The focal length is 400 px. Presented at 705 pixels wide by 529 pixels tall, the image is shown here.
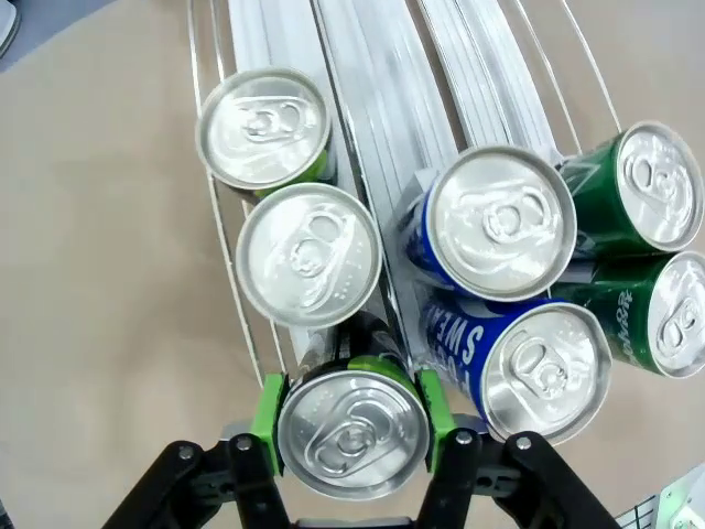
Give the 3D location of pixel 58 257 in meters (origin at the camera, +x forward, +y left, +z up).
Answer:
(0.271, 0.251, 0.008)

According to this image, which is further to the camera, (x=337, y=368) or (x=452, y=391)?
(x=452, y=391)

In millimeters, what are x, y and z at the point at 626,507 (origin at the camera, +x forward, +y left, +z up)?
(254, -251, -222)

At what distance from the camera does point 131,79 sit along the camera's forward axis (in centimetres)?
27.1

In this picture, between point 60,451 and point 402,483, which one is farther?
point 60,451

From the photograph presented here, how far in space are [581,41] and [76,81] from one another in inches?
17.73

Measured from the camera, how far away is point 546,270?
0.393ft

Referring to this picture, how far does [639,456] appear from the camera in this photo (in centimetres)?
25.5

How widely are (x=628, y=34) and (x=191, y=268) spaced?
42.9 centimetres

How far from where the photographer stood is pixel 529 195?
4.74 inches

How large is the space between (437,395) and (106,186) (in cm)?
28.8

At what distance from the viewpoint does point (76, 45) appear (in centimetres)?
27.4

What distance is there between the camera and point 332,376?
116 millimetres

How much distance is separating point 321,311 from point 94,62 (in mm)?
333

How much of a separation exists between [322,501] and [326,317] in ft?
0.66

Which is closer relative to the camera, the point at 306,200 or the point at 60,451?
the point at 306,200

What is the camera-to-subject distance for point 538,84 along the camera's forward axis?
0.26 meters

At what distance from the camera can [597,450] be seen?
0.26m

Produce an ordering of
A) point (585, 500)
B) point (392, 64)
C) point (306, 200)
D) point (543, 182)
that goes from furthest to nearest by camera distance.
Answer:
1. point (392, 64)
2. point (306, 200)
3. point (543, 182)
4. point (585, 500)

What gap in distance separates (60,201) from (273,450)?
0.995 ft

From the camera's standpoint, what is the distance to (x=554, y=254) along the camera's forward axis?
0.12 meters

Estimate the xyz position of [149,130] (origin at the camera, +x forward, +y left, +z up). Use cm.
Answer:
(27.0, 16.1, 10.7)

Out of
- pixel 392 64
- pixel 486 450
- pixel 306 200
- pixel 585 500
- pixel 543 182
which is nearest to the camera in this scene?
pixel 585 500
